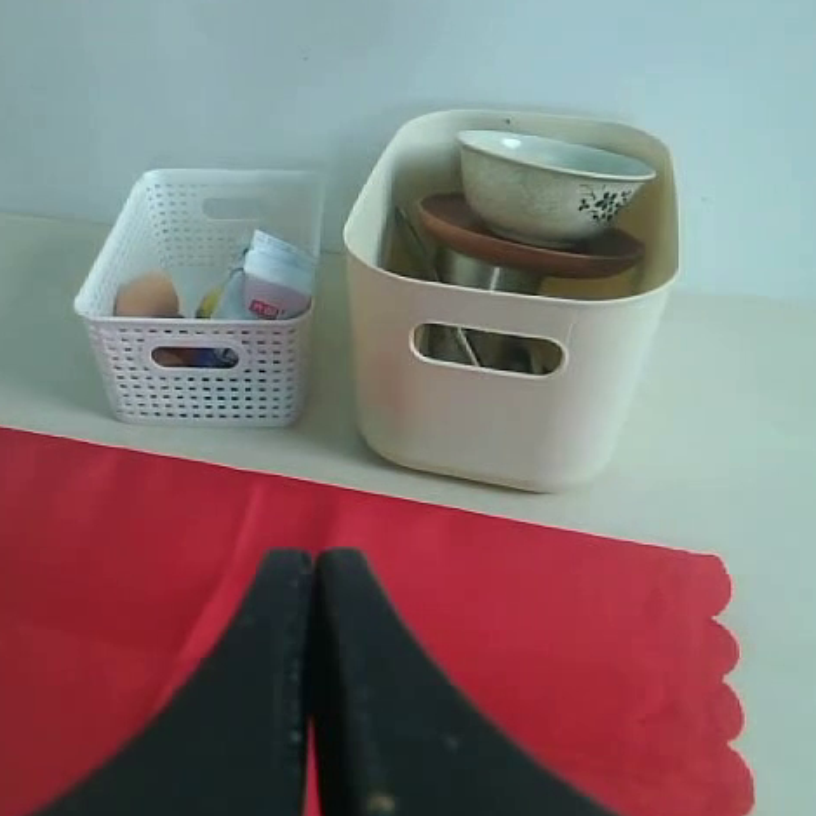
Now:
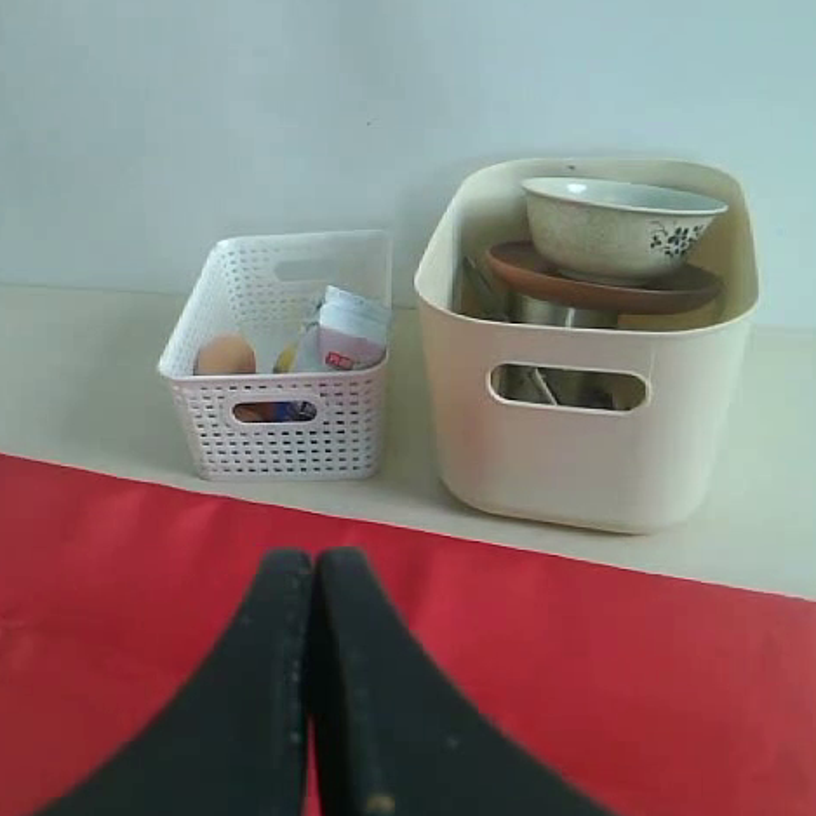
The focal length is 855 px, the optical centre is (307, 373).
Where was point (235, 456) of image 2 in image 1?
[153, 400]
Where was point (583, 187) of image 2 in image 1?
[518, 142]
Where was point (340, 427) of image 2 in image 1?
[261, 375]
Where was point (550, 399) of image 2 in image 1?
[471, 359]
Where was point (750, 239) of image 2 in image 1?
[675, 208]
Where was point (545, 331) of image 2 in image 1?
[469, 293]
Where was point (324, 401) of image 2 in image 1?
[246, 348]
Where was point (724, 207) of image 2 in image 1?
[652, 174]
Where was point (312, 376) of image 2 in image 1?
[235, 323]
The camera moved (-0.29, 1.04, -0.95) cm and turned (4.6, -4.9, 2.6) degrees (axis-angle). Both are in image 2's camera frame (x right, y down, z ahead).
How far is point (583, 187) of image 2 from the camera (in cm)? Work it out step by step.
In image 1: (518, 142)
Lens distortion: small
Corrected for the turn = (518, 142) rotated by (-4.6, 4.9, -2.6) degrees = (583, 199)
Disparity in y = 199 - 187 = 12 px
Pixels from centre = 199 - 373 = -174 px
Depth = (focal length * move down - pixels from centre * move ahead) / disparity = (855 * 1.04 - (-174) * (-0.95)) / 12 = (889.2 - 165.3) / 12 = 723.9 / 12 = 60.3 cm
